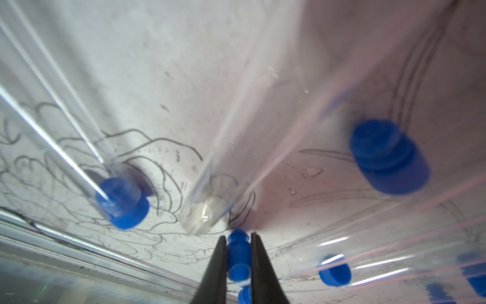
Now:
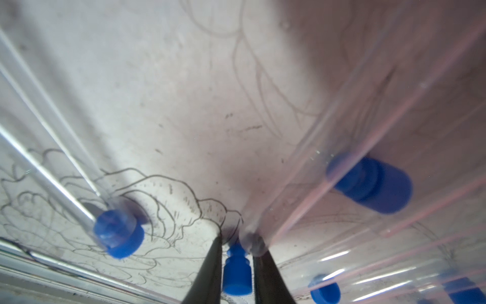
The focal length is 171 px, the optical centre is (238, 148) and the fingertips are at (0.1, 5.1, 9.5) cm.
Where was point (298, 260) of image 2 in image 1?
[309, 240]
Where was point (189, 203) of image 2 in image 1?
[197, 173]
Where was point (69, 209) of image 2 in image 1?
[71, 177]
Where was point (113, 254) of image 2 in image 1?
[117, 226]
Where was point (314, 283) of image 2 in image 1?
[323, 264]
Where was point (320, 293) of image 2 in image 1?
[330, 274]
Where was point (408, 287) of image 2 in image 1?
[420, 271]
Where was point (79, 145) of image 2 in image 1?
[76, 99]
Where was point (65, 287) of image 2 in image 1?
[73, 260]
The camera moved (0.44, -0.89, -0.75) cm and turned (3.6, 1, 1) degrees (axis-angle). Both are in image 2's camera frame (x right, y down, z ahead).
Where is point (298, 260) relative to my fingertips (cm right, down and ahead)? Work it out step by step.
Match in image 1: (309, 240)
Lens distortion: small
Without the rotation = (309, 240) rotated by (-3.6, -1, -1) degrees = (310, 252)
Disparity in x = 310 - 298 = 12 px
Pixels from centre = 310 - 238 = 72 px
Depth = (focal length * move right - pixels from centre * move ahead) / disparity = (171 * 0.44 - 72 * (-0.75)) / 12 = (75.24 - (-54)) / 12 = 129.24 / 12 = 10.8 cm
Right of the camera: about 3.8 cm
Down from the camera: about 6.6 cm
From the fingertips = (right, down, depth) - fingertips = (3.8, 6.6, 10.8) - (0.1, 5.1, 9.5) = (3.7, 1.5, 1.3) cm
Between the fingers? no
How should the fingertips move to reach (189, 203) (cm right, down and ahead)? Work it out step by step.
Match in image 1: (197, 173)
Lens distortion: small, but non-square pixels can throw off triangulation
Depth by eye: about 7.8 cm
Right of the camera: about -2.3 cm
Down from the camera: about 2.3 cm
From the fingertips = (right, down, depth) - fingertips = (-2.3, 2.3, 7.8) - (0.1, 5.1, 9.5) = (-2.4, -2.8, -1.7) cm
Between the fingers? no
